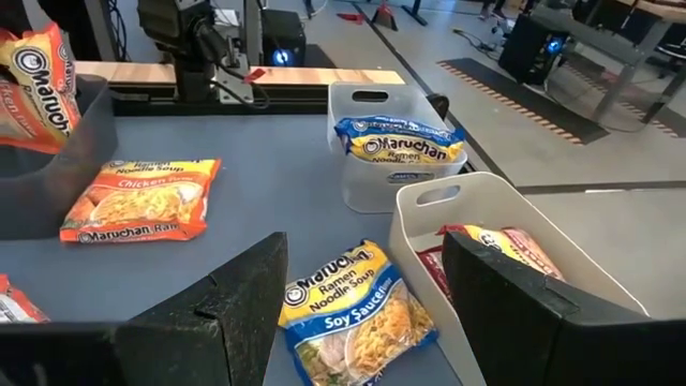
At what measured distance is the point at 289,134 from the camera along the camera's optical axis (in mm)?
529

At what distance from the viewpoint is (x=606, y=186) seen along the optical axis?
1947mm

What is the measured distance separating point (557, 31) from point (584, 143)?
39.68 inches

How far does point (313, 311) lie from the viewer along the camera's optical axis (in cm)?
28.5

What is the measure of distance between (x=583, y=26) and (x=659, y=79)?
2.543ft

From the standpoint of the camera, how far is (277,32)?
5.813ft

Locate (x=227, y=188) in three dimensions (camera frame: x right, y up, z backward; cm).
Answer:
(-13.5, 0.4, -42.1)

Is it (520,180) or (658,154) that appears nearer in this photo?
(520,180)

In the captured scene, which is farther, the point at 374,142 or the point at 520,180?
the point at 520,180

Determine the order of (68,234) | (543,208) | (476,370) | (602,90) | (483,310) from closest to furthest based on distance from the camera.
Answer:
(483,310) → (476,370) → (68,234) → (543,208) → (602,90)

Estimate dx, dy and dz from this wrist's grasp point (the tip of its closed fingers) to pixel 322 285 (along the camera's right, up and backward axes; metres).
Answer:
(-0.027, -0.062, -0.194)

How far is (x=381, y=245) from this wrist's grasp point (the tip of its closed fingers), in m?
0.280

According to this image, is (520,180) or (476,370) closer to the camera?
(476,370)

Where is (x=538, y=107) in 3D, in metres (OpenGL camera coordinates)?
(1.481, 0.630, -2.626)

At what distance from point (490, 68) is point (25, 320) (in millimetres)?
3501

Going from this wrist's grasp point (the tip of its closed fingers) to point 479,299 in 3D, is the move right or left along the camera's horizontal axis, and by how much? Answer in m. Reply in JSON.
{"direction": "right", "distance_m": 0.023}

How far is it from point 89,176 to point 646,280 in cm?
191.5

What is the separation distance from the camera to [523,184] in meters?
1.850

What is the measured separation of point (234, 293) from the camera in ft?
0.223

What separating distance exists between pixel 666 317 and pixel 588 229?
0.450 metres

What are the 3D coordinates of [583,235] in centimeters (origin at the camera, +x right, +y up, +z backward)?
(111.5, -20.1, -160.7)

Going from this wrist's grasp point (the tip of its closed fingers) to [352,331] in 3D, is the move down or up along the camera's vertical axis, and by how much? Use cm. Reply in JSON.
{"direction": "down", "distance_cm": 9.1}

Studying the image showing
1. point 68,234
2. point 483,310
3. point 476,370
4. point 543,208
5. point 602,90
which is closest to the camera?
point 483,310

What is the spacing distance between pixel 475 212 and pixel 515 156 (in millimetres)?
1898

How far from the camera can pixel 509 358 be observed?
7.4 centimetres

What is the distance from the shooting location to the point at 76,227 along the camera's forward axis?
1.038 ft

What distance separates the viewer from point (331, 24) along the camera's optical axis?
344.8 centimetres
